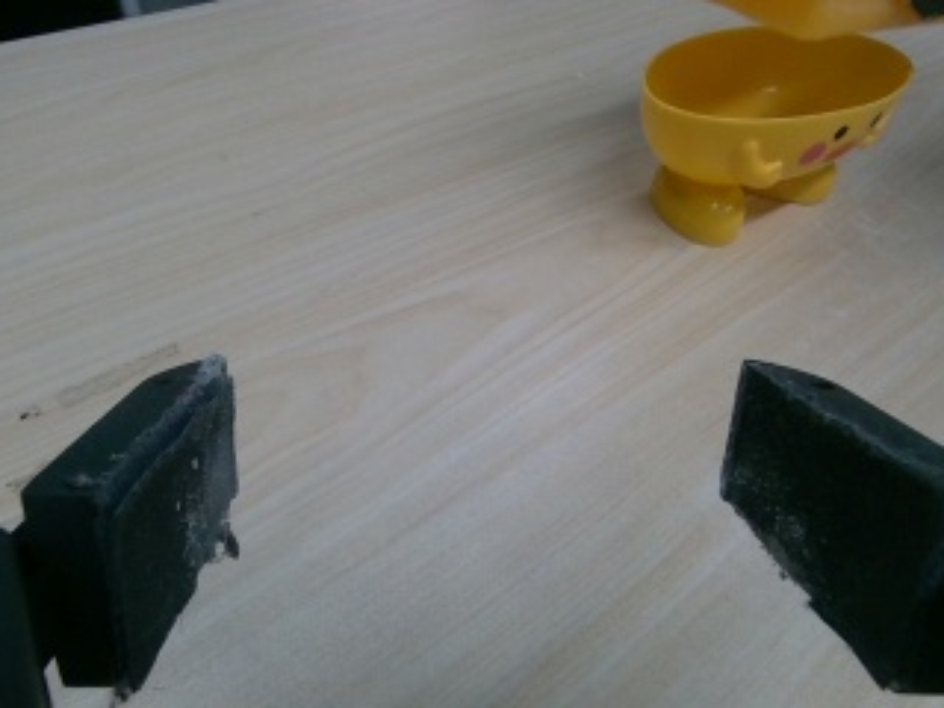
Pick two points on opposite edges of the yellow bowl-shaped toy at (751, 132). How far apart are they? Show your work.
Real size ≈ 8.8 cm
Edges: (651, 147), (888, 114)
Size in the image = sqrt((888 - 651)^2 + (147 - 114)^2) = 239 px
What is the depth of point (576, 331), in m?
0.232
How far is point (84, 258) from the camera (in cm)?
25.4
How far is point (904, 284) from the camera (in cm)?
25.4
